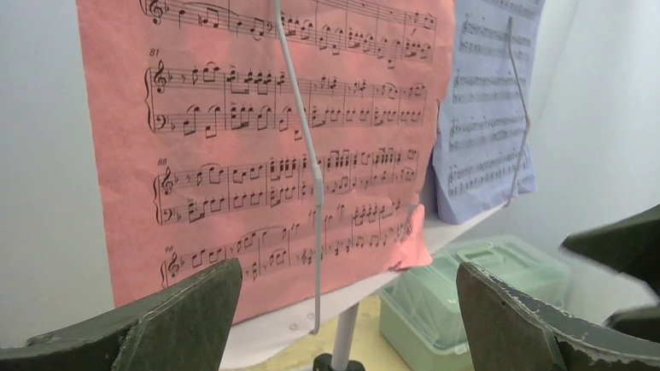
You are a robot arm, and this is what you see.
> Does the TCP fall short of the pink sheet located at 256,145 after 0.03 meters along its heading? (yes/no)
Yes
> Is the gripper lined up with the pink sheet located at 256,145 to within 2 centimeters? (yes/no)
No
